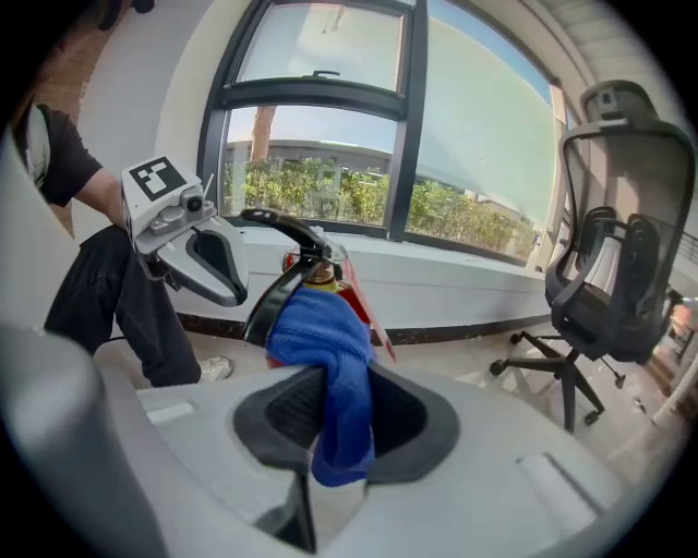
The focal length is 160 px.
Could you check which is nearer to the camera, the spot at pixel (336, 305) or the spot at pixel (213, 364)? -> the spot at pixel (336, 305)
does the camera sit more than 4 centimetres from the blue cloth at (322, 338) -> yes
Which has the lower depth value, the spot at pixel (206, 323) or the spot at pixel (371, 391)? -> the spot at pixel (371, 391)
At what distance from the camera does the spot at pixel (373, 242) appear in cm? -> 66 centimetres
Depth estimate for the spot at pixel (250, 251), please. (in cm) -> 45 centimetres
